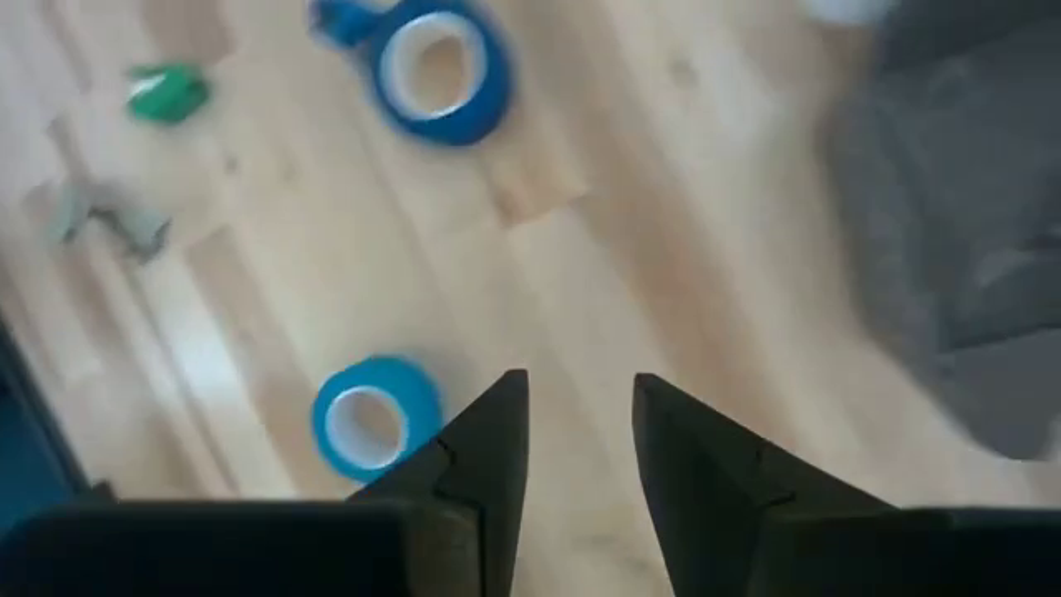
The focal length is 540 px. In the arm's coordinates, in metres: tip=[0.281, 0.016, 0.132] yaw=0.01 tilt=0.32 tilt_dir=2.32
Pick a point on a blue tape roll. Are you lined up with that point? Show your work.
Blue tape roll: pixel (385, 378)
Going straight down, the gripper lands at: (624, 304)
Gap right in the picture ≈ -0.112 m
Gap up in the picture ≈ -0.038 m
Picture right, in the arm's axes = (cos(yaw), sin(yaw)) = (cos(0.01), sin(0.01)) = (1.000, 0.010)
Picture up, in the arm's axes = (-sin(yaw), cos(yaw)) = (-0.010, 1.000)
Move = gap right * picture right + gap up * picture up = -0.112 * (1.000, 0.010) + (-0.038) * (-0.010, 1.000) = (-0.112, -0.039) m
Goal = tip + move = (0.281, 0.016) + (-0.112, -0.039) = (0.169, -0.023) m
Distance to move = sqrt((-0.112)^2 + (-0.039)^2) = 0.119 m
Lined up (within 0.02 m)? 0.119 >= 0.02, so no
